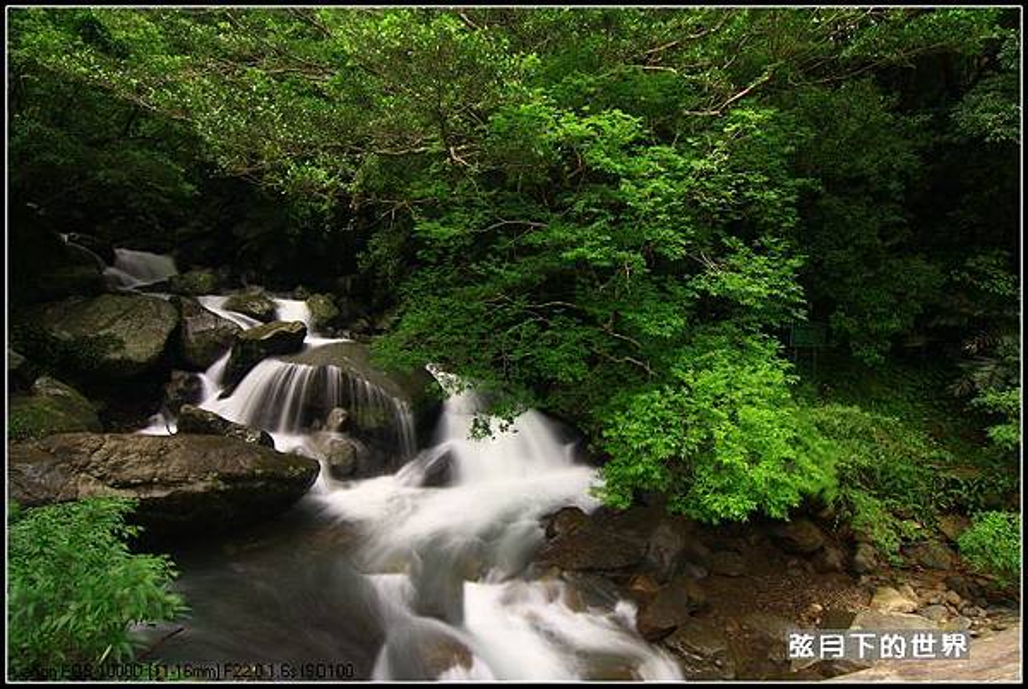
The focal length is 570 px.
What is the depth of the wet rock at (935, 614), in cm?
667.0
